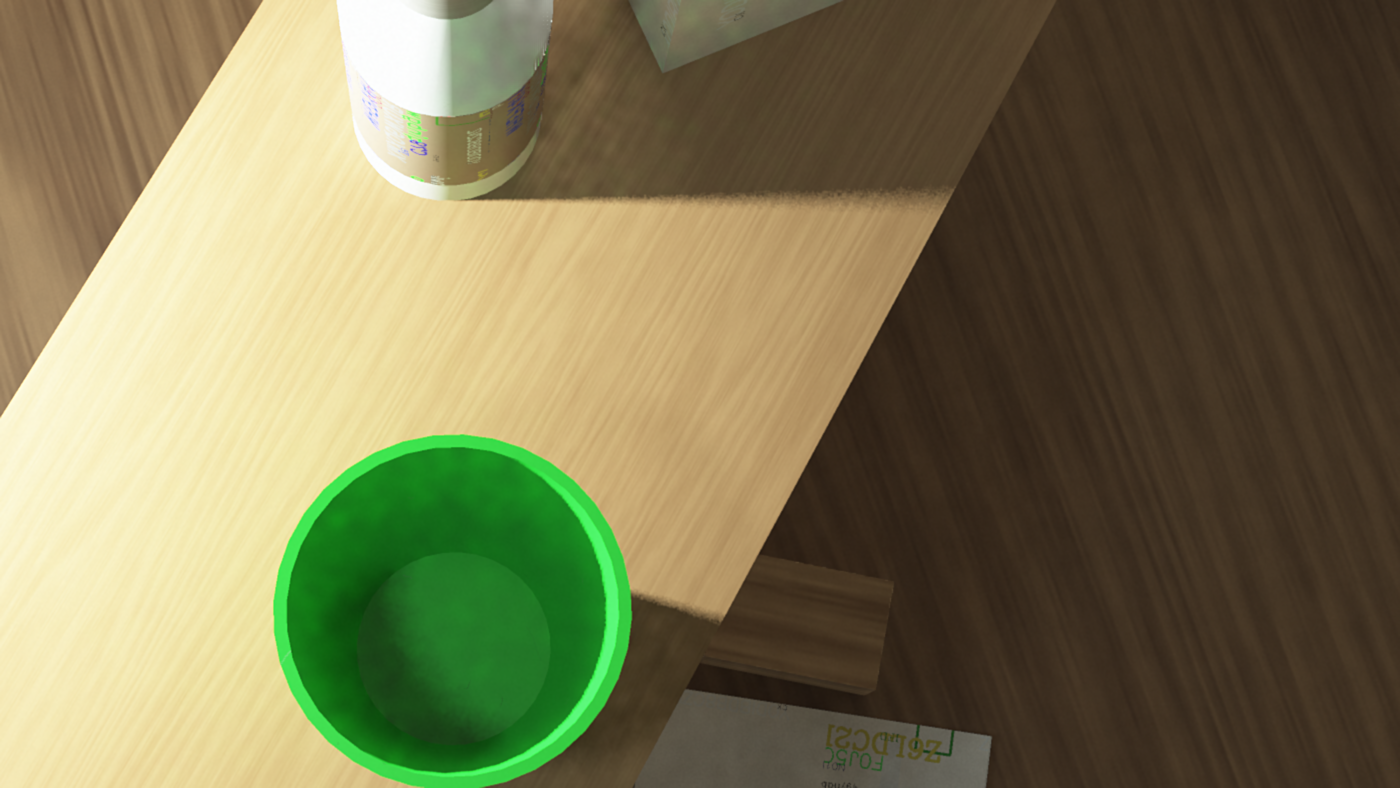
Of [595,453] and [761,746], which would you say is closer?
[595,453]

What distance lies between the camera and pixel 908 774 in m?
1.081

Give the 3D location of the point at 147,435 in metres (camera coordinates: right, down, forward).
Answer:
(-0.148, 0.011, 0.643)

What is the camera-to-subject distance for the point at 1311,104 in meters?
1.187

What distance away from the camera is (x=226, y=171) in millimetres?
659

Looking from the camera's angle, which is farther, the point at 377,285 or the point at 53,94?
the point at 53,94

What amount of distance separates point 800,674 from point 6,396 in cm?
38.3

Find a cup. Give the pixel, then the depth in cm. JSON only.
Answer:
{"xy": [452, 611], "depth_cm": 63.7}

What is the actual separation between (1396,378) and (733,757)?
37.5 centimetres

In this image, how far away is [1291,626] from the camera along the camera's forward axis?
1.132 meters

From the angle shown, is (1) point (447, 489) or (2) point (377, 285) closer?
(1) point (447, 489)

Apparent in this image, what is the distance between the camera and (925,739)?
3.560ft

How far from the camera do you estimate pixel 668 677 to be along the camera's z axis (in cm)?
64.4

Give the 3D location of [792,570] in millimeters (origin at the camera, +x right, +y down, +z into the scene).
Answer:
(42, 80, 1081)

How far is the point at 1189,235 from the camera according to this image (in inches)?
45.93

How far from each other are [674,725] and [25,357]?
0.341 metres

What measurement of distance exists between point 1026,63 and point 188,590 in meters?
0.652

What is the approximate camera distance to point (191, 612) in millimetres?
635
